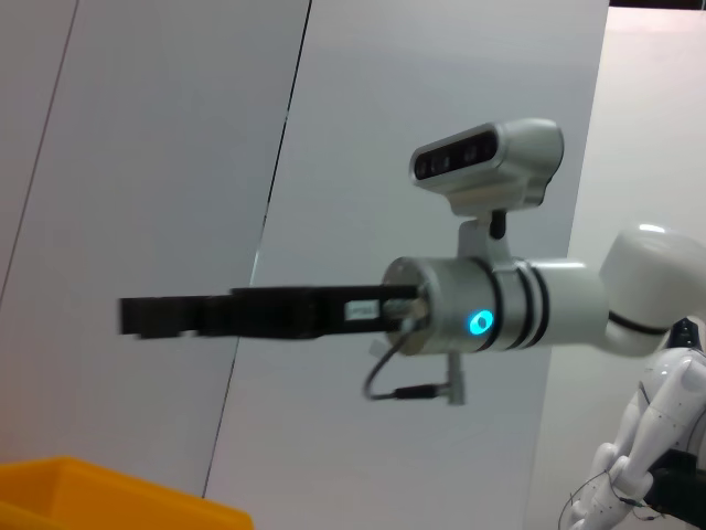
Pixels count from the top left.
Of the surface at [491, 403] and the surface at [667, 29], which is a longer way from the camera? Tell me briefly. the surface at [667, 29]
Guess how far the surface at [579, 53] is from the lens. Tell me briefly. 83.9 centimetres or so.
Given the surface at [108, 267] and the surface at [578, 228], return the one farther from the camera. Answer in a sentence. I think the surface at [578, 228].
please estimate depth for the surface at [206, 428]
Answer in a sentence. It's about 86.0 centimetres away.
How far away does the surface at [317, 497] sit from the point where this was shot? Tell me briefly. 84.2 centimetres, roughly.
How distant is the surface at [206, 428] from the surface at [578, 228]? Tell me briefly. Roughly 207.7 centimetres in a straight line.
